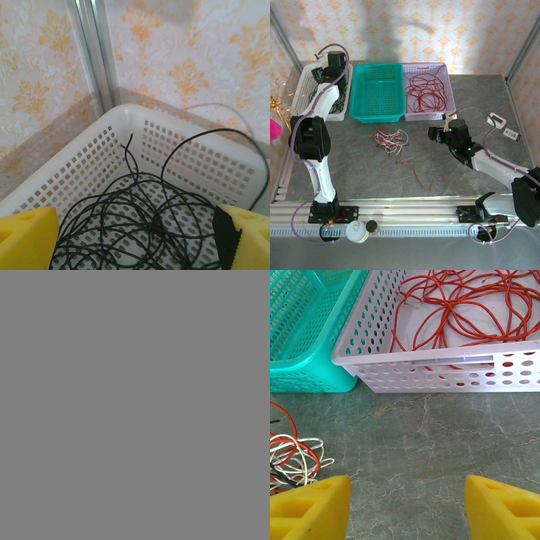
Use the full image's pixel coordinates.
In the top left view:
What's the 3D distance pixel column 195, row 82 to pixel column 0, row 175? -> 30.2 centimetres
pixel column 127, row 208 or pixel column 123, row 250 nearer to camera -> pixel column 123, row 250
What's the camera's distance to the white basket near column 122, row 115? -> 33.8 centimetres
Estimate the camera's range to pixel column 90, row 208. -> 32.0 centimetres
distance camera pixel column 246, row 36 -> 21.5 centimetres
